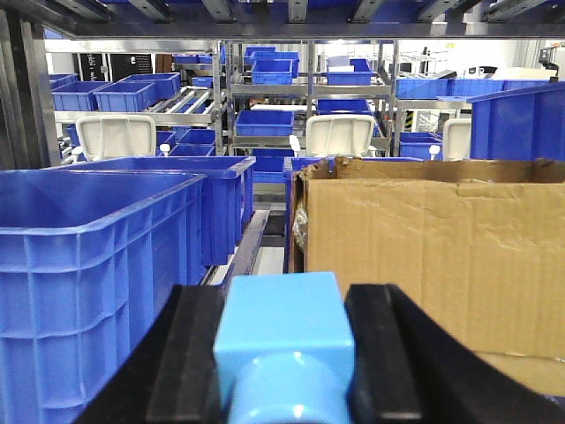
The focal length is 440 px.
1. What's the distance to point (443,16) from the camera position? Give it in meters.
0.940
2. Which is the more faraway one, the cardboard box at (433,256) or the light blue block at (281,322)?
cardboard box
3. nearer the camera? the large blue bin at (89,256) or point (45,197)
large blue bin at (89,256)
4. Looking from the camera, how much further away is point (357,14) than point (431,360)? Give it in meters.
0.787
